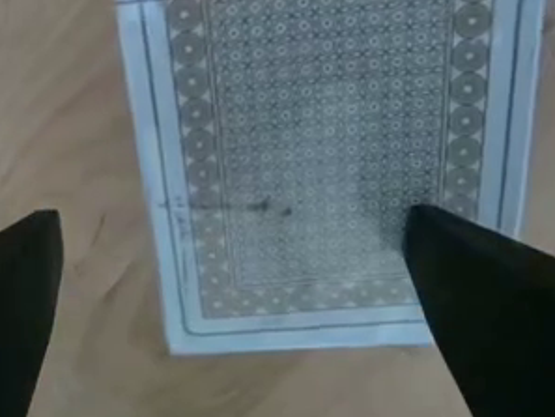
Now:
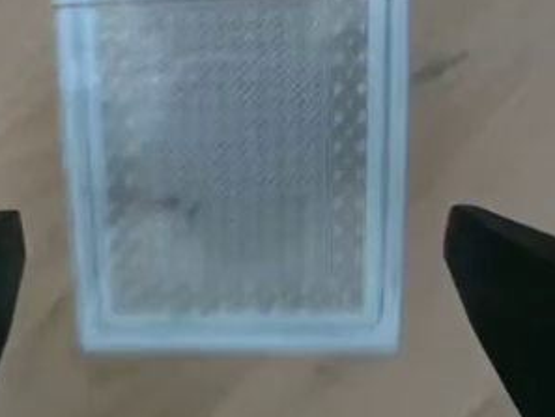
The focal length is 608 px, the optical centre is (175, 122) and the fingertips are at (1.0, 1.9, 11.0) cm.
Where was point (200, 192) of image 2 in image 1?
[293, 195]
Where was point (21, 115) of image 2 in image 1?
[56, 109]
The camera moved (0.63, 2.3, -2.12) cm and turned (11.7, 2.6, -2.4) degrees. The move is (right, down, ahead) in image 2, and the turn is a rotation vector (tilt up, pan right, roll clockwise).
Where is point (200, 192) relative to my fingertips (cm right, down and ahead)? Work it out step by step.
Match in image 1: (293, 195)
Lens distortion: small
Without the rotation = (293, 195) rotated by (-11.7, -2.6, 2.4) degrees = (263, 329)
Shift in y = 329 - 192 = 137 px
Pixels from centre = 329 - 122 = 207 px
Depth = (focal length × move down - pixels from centre × move ahead) / shift = (608 × 2.3 - 207 × (-2.12)) / 137 = (1398.4 - (-438.84)) / 137 = 1837.24 / 137 = 13.4 cm
Right of the camera = (x - centre x) × depth / focal length = (200 - 175) × 13.4 / 608 = 0.6 cm
Down from the camera = (y - centre y) × depth / focal length = (192 - 122) × 13.4 / 608 = 1.5 cm
From the fingertips = (right, down, depth) - fingertips = (0.6, 1.5, 13.4) - (1.0, 1.9, 11.0) = (-0.4, -0.4, 2.4) cm
Between the fingers? no
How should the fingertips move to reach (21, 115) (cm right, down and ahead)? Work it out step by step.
Match in image 1: (56, 109)
Lens distortion: small
Without the rotation = (56, 109) rotated by (-11.7, -2.6, 2.4) degrees = (23, 229)
Shift in y = 229 - 115 = 114 px
Pixels from centre = 229 - 122 = 107 px
Depth = (focal length × move down - pixels from centre × move ahead) / shift = (608 × 2.3 - 107 × (-2.12)) / 114 = (1398.4 - (-226.84)) / 114 = 1625.24 / 114 = 14.3 cm
Right of the camera = (x - centre x) × depth / focal length = (21 - 175) × 14.3 / 608 = -3.6 cm
Down from the camera = (y - centre y) × depth / focal length = (115 - 122) × 14.3 / 608 = -0.2 cm
From the fingertips = (right, down, depth) - fingertips = (-3.6, -0.2, 14.3) - (1.0, 1.9, 11.0) = (-4.6, -2.1, 3.3) cm
Between the fingers? no
